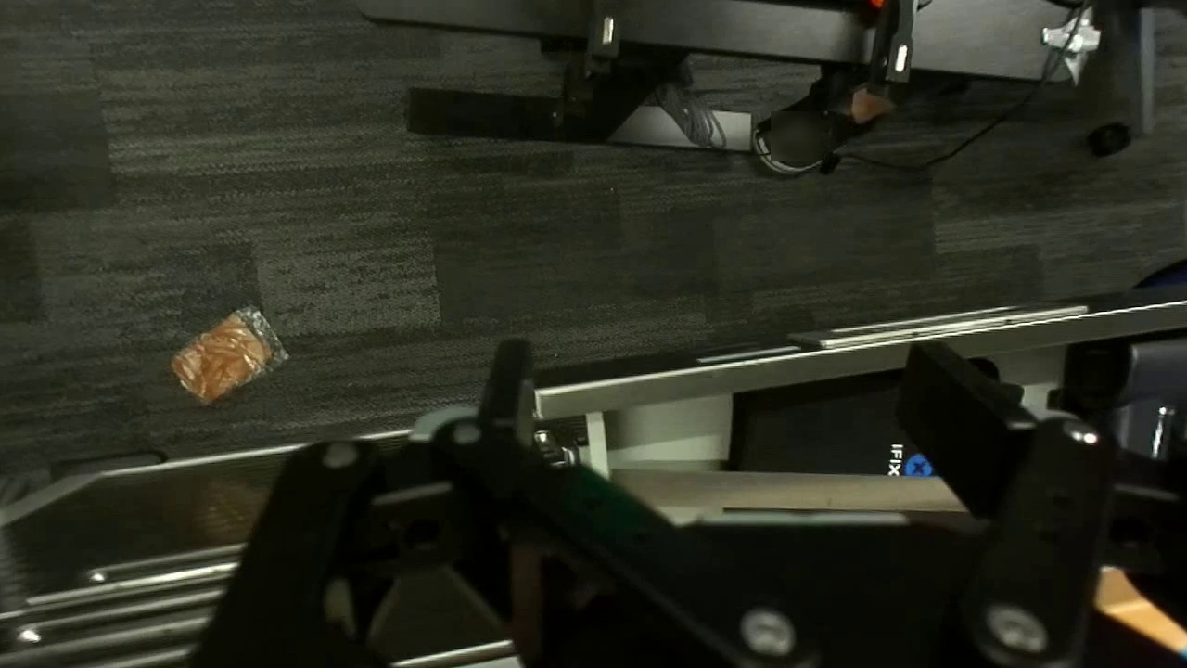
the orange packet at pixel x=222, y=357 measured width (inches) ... 5
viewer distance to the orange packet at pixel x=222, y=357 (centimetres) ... 126
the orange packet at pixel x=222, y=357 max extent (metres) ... 0.19
